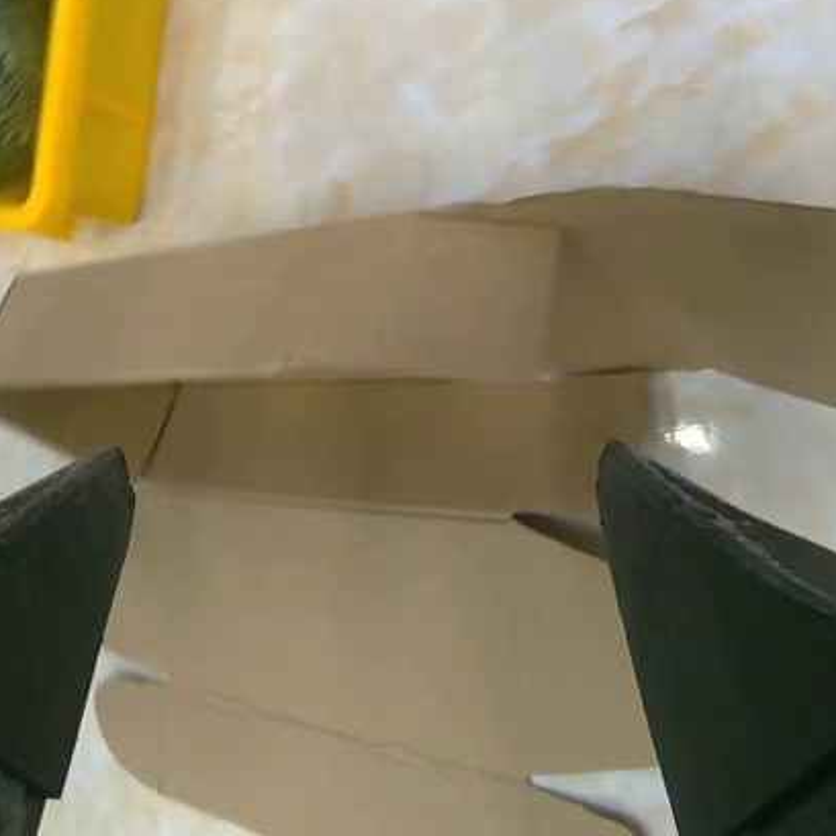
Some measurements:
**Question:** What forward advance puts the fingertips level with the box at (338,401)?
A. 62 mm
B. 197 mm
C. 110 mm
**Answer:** C

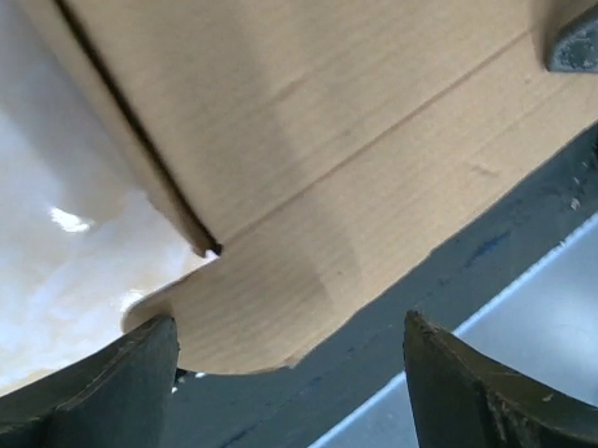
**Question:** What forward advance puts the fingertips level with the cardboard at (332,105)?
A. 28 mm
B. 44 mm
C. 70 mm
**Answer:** B

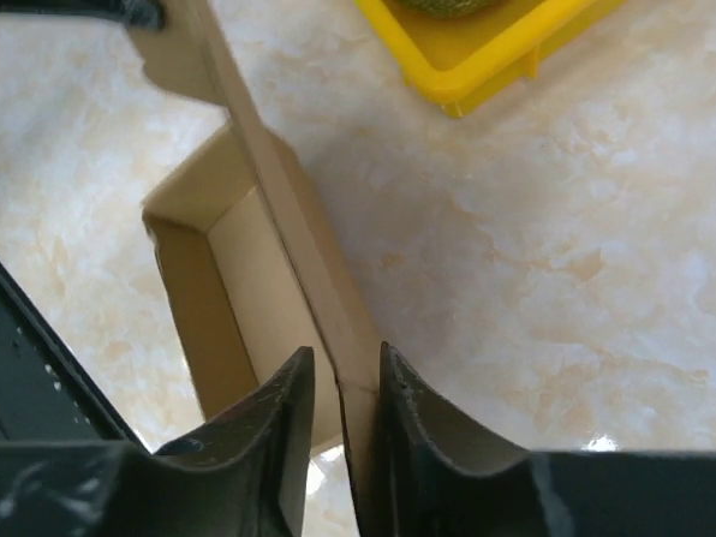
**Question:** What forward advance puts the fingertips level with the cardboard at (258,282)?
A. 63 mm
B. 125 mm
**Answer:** B

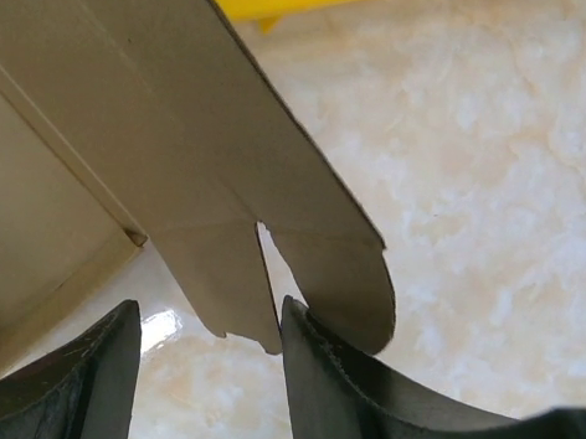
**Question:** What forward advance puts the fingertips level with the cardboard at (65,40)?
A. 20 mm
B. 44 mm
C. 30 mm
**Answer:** B

